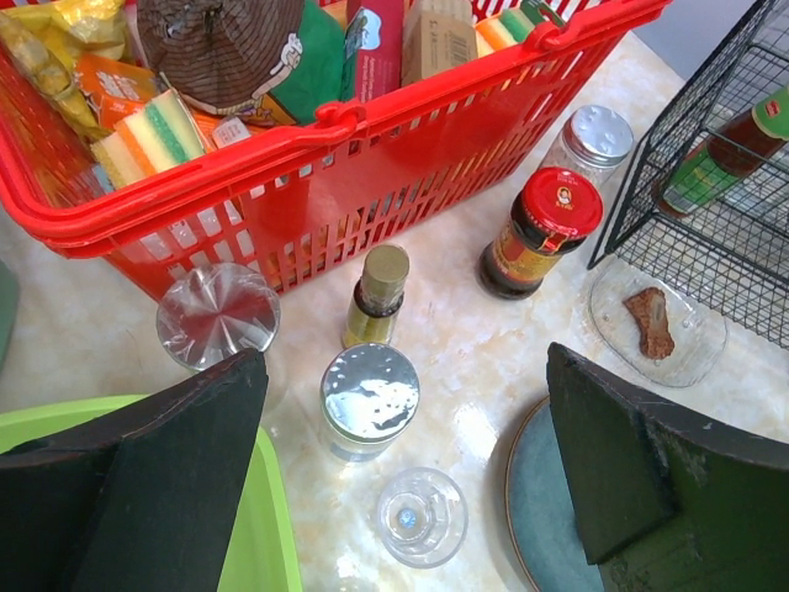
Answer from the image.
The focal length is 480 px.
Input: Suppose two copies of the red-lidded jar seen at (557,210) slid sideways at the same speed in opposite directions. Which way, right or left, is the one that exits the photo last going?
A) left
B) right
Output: A) left
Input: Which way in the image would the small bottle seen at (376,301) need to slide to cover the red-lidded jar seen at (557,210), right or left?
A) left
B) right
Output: B) right
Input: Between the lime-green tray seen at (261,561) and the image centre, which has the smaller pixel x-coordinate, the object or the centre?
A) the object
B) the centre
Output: A) the object
